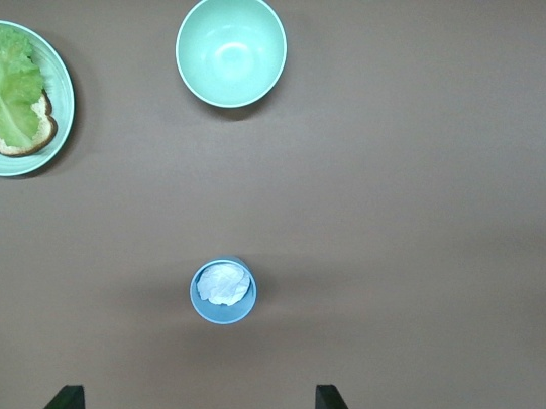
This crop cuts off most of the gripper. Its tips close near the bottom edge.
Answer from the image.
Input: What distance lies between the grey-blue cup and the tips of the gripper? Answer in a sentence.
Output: The separation between the fingertips and the grey-blue cup measures 0.365 m.
